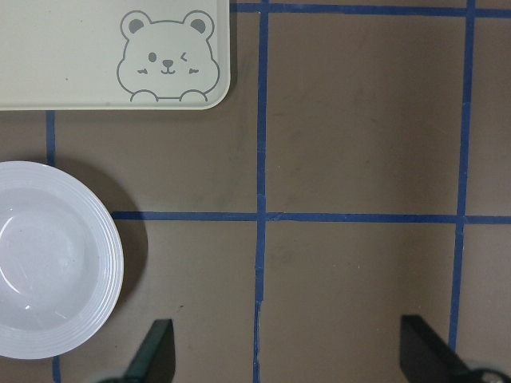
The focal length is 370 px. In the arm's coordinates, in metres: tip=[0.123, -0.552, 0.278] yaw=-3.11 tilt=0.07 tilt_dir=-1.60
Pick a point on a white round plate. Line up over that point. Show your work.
White round plate: pixel (61, 250)
Spot straight below the gripper: (267, 236)
Offset right in the picture ≈ -0.238 m
Offset up in the picture ≈ -0.011 m
Picture right, in the arm's axes = (cos(yaw), sin(yaw)) = (cos(-3.11), sin(-3.11)) = (-1.000, -0.032)
Picture up, in the arm's axes = (-sin(yaw), cos(yaw)) = (0.032, -1.000)
Move = offset right × picture right + offset up × picture up = -0.238 × (-1.000, -0.032) + (-0.011) × (0.032, -1.000) = (0.238, 0.019) m
New position = tip + move = (0.123, -0.552) + (0.238, 0.019) = (0.361, -0.533) m
Length of the move = √(0.238² + 0.019²) = 0.239 m
Already lined up (within 0.02 m)? 0.239 ≥ 0.02, so no
